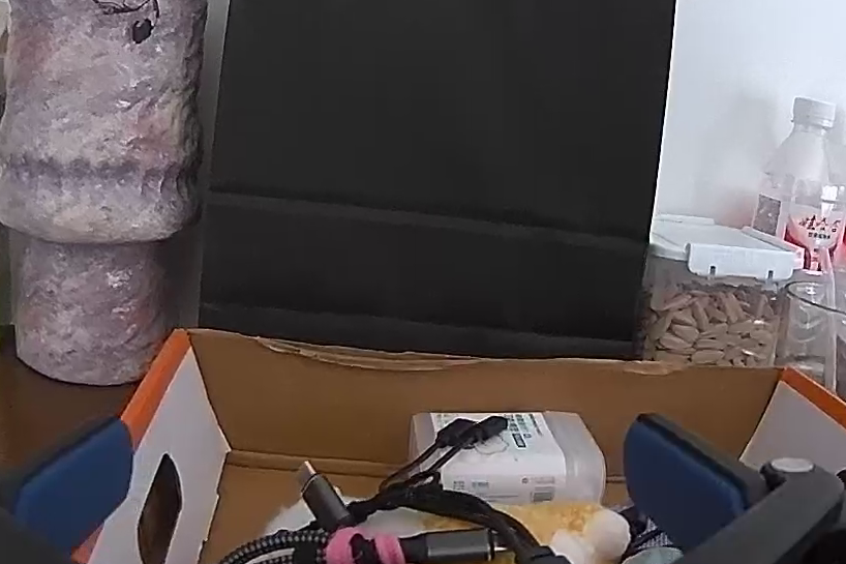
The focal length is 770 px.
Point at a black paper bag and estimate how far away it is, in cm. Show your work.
Location: (446, 66)
Endpoints: (228, 27), (666, 78)
Apparent span = sqrt((666 - 228)**2 + (78 - 27)**2) = 441 px
Real span ~ 24.5 cm
Distance = focal length * real span / apparent span = 770 * 24.5 / 441 = 42.8 cm
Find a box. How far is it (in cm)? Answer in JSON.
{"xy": [187, 477], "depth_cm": 30.1}
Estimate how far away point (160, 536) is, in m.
0.250
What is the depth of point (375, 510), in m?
0.236
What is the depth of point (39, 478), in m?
0.101
